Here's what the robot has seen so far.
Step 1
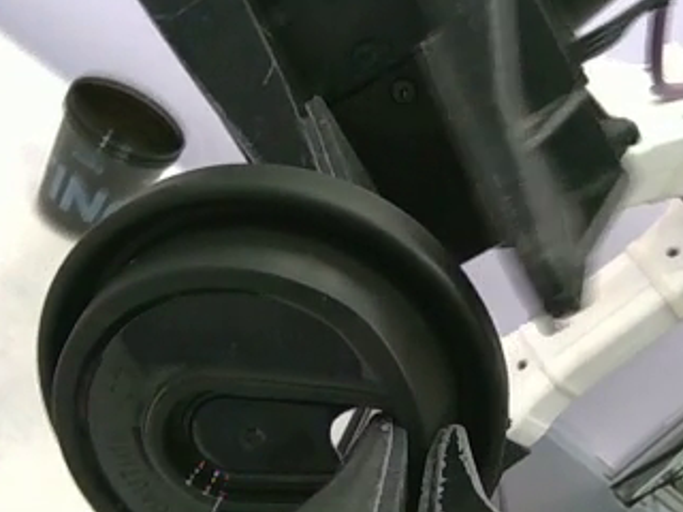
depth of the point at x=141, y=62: 89.1 cm
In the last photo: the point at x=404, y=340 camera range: 13.8 cm
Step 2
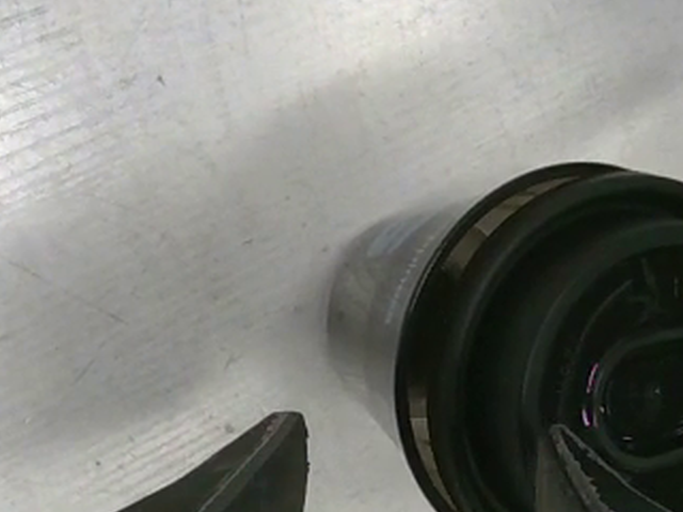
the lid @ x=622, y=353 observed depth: 15.7 cm
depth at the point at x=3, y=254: 22.6 cm
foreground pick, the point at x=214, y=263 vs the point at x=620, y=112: The point at x=214, y=263
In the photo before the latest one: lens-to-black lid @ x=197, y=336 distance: 14.3 cm
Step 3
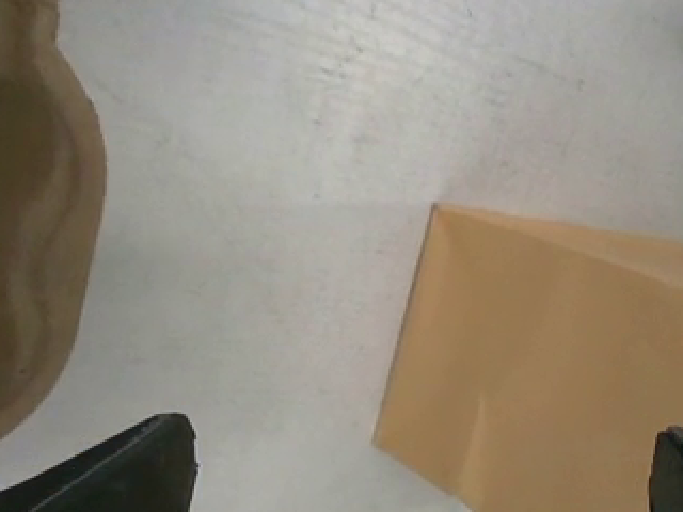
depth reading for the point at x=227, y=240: 29.7 cm
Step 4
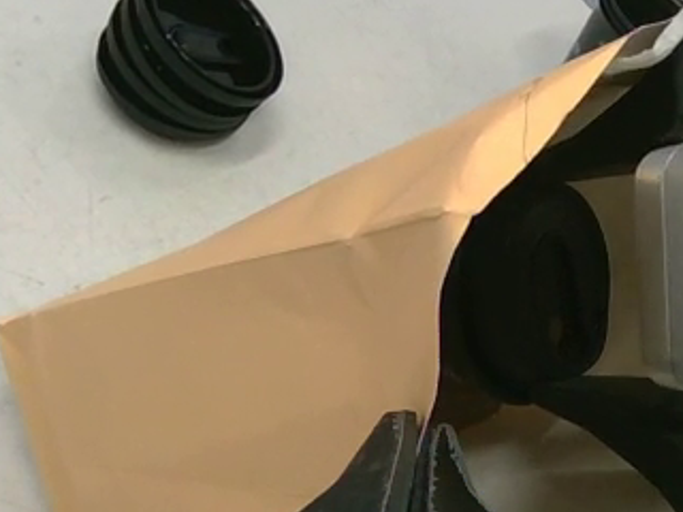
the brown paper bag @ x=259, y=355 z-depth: 18.9 cm
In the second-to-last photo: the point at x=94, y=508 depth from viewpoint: 11.1 cm
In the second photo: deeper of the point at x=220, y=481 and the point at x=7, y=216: The point at x=7, y=216
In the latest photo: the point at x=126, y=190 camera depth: 47.6 cm
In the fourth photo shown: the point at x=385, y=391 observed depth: 15.8 cm
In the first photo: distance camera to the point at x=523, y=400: 54.1 cm
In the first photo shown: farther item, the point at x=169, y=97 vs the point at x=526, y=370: The point at x=169, y=97
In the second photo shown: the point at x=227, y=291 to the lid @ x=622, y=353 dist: 12.5 cm
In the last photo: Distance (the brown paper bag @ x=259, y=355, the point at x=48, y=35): 39.2 cm
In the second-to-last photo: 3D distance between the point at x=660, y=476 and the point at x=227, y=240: 19.3 cm
